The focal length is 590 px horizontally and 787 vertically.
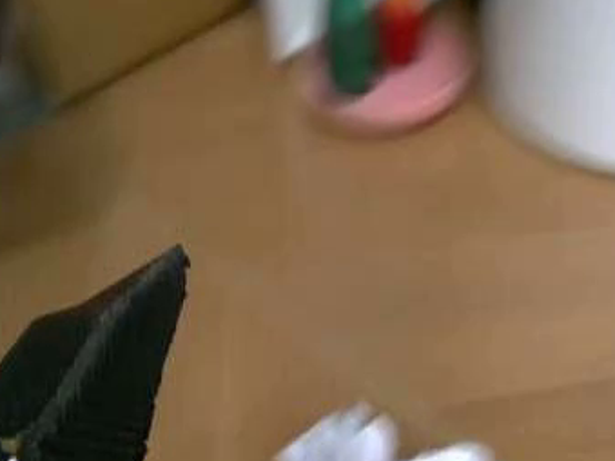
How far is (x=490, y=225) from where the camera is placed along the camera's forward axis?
570 mm

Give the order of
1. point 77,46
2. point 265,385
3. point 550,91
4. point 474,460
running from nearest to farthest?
point 474,460
point 265,385
point 550,91
point 77,46

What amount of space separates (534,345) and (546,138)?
22.1 cm

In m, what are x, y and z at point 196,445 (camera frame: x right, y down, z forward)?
(-0.082, 0.121, 0.445)

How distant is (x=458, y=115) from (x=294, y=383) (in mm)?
365

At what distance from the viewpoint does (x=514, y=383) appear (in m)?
0.442

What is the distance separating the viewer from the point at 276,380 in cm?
47.7

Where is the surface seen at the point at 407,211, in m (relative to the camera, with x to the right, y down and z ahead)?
(0.104, -0.015, 0.599)

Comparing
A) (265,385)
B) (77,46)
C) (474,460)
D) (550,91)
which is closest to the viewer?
(474,460)

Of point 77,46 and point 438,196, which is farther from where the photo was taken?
point 77,46

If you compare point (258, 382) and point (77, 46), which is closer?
point (258, 382)

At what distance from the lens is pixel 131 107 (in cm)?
80.7

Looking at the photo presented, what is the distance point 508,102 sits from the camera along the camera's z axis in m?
0.646

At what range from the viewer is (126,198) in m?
0.668

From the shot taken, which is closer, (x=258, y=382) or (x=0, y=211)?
(x=258, y=382)

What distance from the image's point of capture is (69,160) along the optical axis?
0.735 m

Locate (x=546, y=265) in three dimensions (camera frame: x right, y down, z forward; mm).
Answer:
(222, 24, 522)

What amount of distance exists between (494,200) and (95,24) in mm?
552

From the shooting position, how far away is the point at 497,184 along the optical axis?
2.011 ft

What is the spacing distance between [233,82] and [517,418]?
543 millimetres

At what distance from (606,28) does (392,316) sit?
0.292m

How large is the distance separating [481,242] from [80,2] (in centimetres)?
56.6

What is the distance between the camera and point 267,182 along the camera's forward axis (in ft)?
2.164
